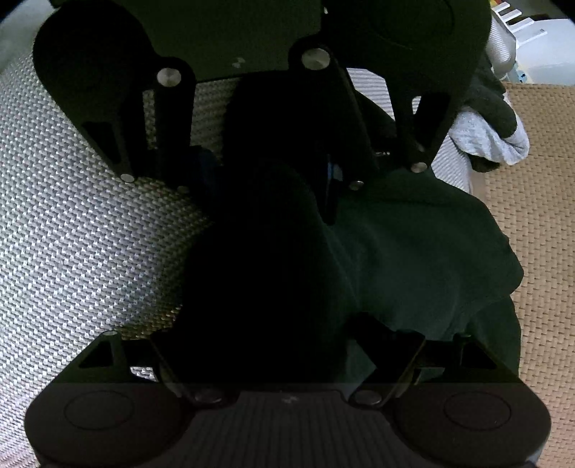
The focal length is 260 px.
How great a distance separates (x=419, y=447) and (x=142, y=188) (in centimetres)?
14.7

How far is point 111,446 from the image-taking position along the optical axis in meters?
0.032

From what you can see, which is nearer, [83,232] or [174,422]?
[174,422]

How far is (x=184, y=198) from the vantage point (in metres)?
0.131

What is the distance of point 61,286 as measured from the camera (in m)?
0.093

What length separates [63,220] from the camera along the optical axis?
9.3 centimetres

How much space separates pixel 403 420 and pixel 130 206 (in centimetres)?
13.9

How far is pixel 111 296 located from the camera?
4.33 inches

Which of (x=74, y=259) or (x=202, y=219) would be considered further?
(x=202, y=219)

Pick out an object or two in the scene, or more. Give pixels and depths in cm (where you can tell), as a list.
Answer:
- tan woven mat (539, 216)
- dark garment (413, 259)
- grey woven mat (72, 234): 9.7 cm

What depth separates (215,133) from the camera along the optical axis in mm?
134

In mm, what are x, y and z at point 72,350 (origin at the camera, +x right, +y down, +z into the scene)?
(-107, 49, 93)

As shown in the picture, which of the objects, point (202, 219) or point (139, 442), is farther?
point (202, 219)

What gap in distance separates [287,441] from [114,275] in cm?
11.3

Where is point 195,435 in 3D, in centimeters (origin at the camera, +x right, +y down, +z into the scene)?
(-1.8, 3.7, 4.2)

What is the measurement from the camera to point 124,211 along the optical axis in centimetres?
11.4

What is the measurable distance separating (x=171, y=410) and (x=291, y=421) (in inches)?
1.06

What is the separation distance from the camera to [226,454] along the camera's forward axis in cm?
3.8
